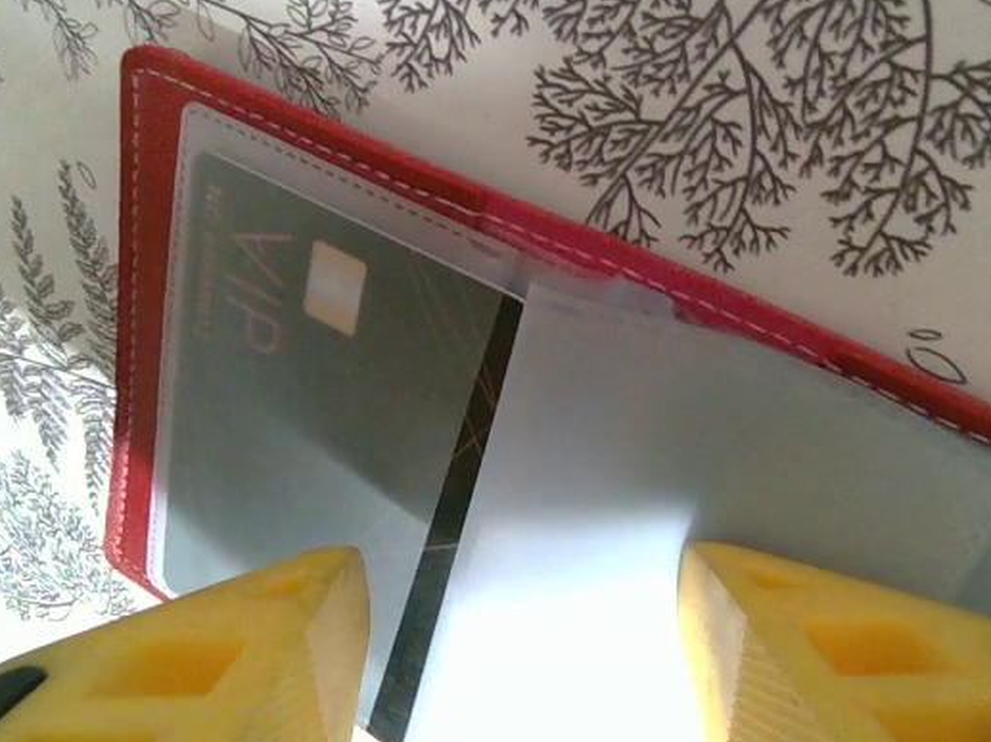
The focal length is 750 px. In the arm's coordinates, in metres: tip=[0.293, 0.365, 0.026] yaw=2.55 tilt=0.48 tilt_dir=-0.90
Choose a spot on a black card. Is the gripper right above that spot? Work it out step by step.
Black card: pixel (340, 390)
Going straight down, the gripper lands at: (547, 550)
Error right in the picture ≈ -0.031 m
Error up in the picture ≈ 0.018 m
Picture right, in the arm's axes = (cos(yaw), sin(yaw)) = (cos(2.55), sin(2.55)) = (-0.830, 0.558)
Picture up, in the arm's axes = (-sin(yaw), cos(yaw)) = (-0.558, -0.830)
Move = error right · picture right + error up · picture up = -0.031 · (-0.830, 0.558) + 0.018 · (-0.558, -0.830) = (0.016, -0.032) m
New position = tip + move = (0.293, 0.365) + (0.016, -0.032) = (0.309, 0.333) m
Distance to move = √(0.016² + (-0.032)²) = 0.036 m
Lined up (within 0.02 m)? 0.036 ≥ 0.02, so no
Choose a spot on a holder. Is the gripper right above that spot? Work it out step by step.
Holder: pixel (140, 313)
Going straight down, the gripper lands at: (547, 550)
Error right in the picture ≈ -0.073 m
Error up in the picture ≈ 0.022 m
Picture right, in the arm's axes = (cos(yaw), sin(yaw)) = (cos(2.55), sin(2.55)) = (-0.830, 0.558)
Picture up, in the arm's axes = (-sin(yaw), cos(yaw)) = (-0.558, -0.830)
Move = error right · picture right + error up · picture up = -0.073 · (-0.830, 0.558) + 0.022 · (-0.558, -0.830) = (0.048, -0.059) m
New position = tip + move = (0.293, 0.365) + (0.048, -0.059) = (0.341, 0.306) m
Distance to move = √(0.048² + (-0.059)²) = 0.076 m
Lined up (within 0.02 m)? 0.076 ≥ 0.02, so no
